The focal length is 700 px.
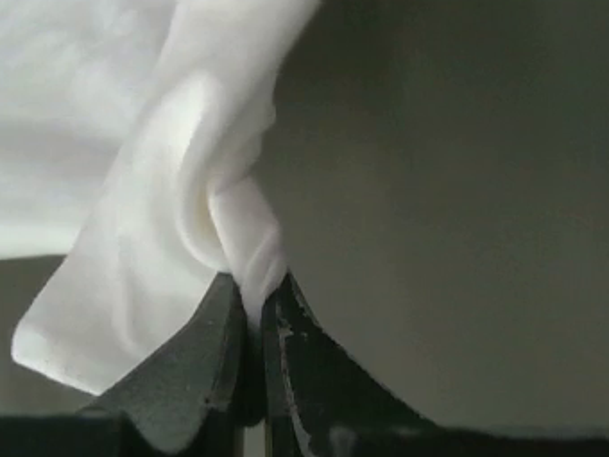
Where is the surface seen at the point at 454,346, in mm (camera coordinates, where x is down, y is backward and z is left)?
(40, -242, -50)

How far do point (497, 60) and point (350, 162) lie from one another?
65 millimetres

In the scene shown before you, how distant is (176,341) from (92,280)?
87 millimetres

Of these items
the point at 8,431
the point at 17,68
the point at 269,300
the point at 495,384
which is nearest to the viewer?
the point at 8,431

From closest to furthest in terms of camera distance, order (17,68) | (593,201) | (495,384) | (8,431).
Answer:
(8,431), (593,201), (495,384), (17,68)

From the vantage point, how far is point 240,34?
0.158 m

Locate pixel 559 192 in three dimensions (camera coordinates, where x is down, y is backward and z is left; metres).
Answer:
(-0.011, -0.207, -0.074)

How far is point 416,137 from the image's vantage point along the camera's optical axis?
232mm

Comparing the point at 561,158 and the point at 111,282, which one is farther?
the point at 561,158

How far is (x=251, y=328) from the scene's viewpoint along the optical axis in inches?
4.37

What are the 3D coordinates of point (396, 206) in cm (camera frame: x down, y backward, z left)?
(-0.8, -24.3, -3.1)

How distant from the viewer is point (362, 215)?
253 mm

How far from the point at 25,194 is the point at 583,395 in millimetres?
211

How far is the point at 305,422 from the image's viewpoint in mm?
71

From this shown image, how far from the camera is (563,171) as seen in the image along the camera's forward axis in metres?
0.205

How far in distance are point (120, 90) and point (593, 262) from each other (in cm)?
16.6

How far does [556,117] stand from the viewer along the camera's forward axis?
0.203 meters

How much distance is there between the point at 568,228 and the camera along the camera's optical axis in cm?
20.8

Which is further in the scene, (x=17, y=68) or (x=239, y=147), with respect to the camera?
(x=17, y=68)

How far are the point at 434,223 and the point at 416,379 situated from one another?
0.058 metres

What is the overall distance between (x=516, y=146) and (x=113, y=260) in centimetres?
12.2

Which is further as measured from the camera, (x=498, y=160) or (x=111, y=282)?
(x=498, y=160)

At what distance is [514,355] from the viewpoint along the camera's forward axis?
9.00 inches
